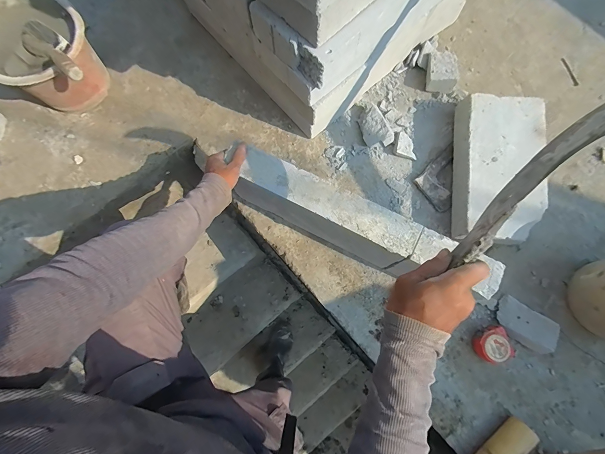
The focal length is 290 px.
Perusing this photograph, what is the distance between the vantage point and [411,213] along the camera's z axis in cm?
78.6

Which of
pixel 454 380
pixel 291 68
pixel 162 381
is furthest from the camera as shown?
pixel 454 380

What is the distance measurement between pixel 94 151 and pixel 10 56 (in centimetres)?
26.6

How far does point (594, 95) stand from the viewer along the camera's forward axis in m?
0.856

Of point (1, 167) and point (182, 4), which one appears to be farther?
point (182, 4)

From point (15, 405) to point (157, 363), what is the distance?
287mm

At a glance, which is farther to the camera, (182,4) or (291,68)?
(182,4)

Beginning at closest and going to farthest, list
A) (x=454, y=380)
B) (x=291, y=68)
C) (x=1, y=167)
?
(x=291, y=68) → (x=454, y=380) → (x=1, y=167)

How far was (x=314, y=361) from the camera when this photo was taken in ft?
5.089

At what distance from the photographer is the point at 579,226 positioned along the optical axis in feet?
2.551

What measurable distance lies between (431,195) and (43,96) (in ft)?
3.521

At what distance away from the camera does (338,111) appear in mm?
820

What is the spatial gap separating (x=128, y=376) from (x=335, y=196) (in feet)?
1.547

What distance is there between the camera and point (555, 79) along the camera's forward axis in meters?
0.878

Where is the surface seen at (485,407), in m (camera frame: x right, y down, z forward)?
(0.430, 0.424, 0.688)

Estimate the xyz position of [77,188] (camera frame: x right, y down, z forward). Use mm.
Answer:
(-638, -108, 828)

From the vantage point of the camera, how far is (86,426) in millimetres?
259

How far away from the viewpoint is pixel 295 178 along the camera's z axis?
608 millimetres

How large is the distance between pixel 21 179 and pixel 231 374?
1.051m

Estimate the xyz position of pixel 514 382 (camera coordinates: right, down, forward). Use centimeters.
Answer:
(50.3, 36.7, 69.2)

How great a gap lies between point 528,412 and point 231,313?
3.198 feet

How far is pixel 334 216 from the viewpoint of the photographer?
1.922ft

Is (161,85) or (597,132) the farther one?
(161,85)
